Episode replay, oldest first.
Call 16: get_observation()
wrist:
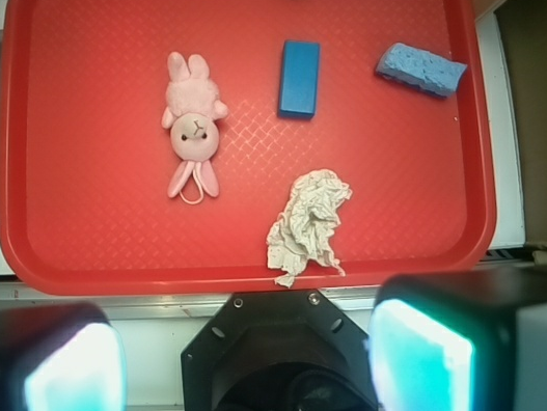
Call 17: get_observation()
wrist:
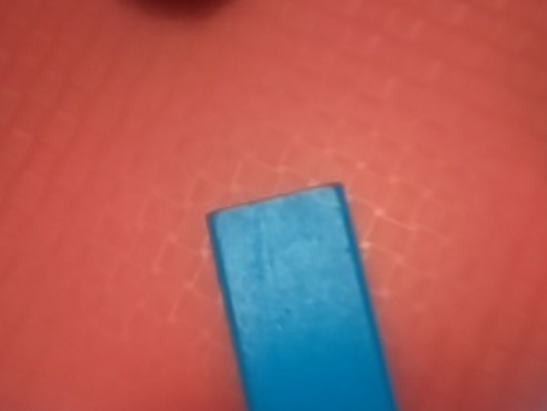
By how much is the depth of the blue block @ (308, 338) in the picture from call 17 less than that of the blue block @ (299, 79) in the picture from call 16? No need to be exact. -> 16 centimeters
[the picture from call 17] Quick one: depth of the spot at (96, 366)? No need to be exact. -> 14 centimeters
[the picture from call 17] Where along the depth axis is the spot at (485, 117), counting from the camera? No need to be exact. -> 14 centimeters
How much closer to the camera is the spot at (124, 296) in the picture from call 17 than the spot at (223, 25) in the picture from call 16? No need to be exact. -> 15 centimeters
